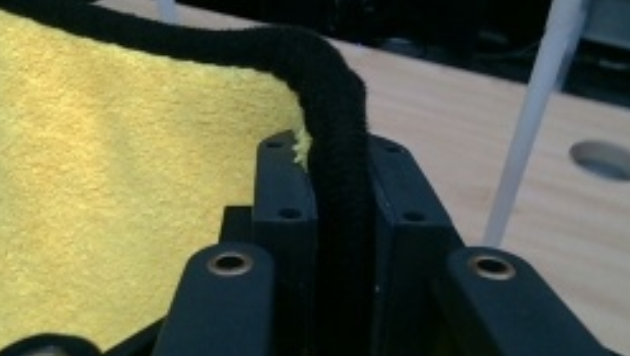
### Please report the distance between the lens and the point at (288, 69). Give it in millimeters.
112

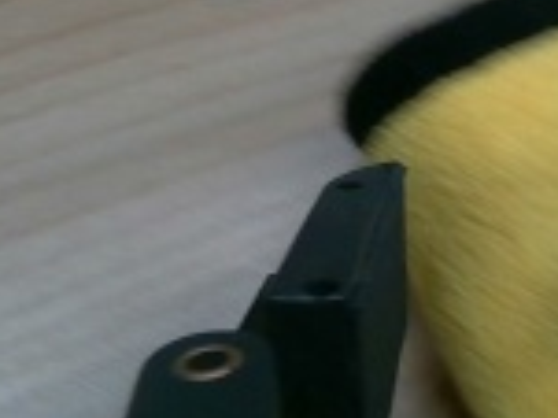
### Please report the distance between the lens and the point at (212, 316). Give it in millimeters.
129

